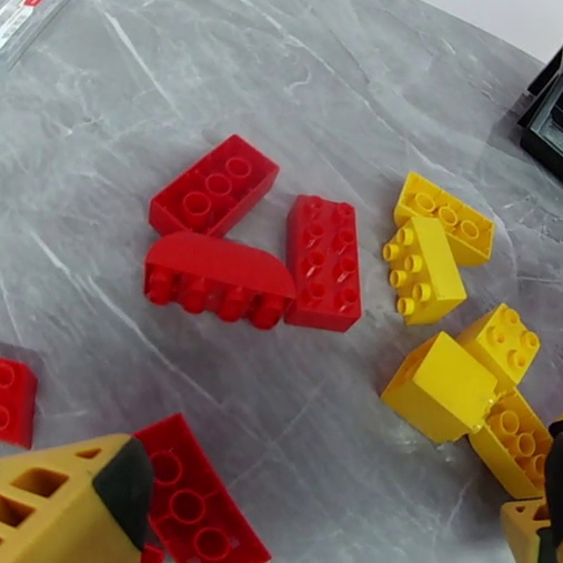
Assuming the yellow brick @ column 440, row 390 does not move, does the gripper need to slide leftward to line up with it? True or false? false
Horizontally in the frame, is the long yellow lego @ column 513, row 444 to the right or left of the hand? right
